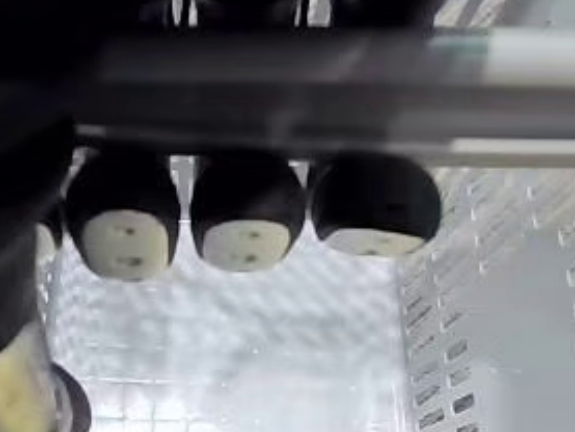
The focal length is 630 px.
**Question:** Give me the depth of pixel <175, 341>. Measure in m. Answer in JSON.
**Answer:** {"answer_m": 0.370}

**Question:** Quick sanity check: pixel <522, 295> more than 0.12 m out from the camera? Answer in JSON.
**Answer:** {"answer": true}

**Question:** Pixel <326, 383> and pixel <480, 333>: which is further from the camera? Answer in JSON.
**Answer:** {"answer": "pixel <326, 383>"}

**Question:** If you stretched a string from pixel <23, 200> straight to pixel <302, 273>, how long would it be (m)? Answer in JSON.
**Answer:** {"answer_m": 0.353}

**Question:** Estimate depth: pixel <573, 310>. Measure in m. Answer in JSON.
**Answer:** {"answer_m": 0.257}

